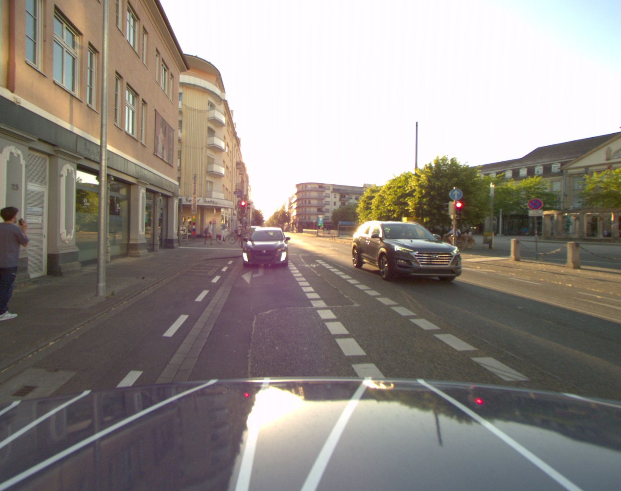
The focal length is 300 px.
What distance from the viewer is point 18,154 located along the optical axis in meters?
5.29

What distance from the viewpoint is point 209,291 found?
7.39 meters

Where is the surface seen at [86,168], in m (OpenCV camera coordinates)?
(-6.48, -2.19, 7.67)

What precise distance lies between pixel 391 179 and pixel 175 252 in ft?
86.9

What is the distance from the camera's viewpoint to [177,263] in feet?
37.4

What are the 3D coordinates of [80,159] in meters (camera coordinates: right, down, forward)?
(-6.40, -2.37, 7.32)

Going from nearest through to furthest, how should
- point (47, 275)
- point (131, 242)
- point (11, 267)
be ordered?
point (11, 267), point (47, 275), point (131, 242)

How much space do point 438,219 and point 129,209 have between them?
2215 cm

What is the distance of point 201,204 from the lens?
29.8 m

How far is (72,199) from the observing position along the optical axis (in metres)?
7.10

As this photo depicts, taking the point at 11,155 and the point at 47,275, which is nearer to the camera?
the point at 11,155

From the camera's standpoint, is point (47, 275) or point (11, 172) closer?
point (11, 172)

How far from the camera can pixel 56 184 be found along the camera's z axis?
21.2 feet

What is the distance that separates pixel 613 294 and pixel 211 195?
30.9m

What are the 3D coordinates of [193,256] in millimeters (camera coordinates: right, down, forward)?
(-5757, 553, 13893)

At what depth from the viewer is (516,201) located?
3126 inches

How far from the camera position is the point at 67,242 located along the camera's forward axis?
6.93m

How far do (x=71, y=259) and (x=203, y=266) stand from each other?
455 cm

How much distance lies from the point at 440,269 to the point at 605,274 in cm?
883

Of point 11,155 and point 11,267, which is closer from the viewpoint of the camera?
point 11,267

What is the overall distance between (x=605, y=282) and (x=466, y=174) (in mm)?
13682

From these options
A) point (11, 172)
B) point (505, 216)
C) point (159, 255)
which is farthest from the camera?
point (505, 216)

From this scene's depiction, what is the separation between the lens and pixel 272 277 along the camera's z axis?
9571mm
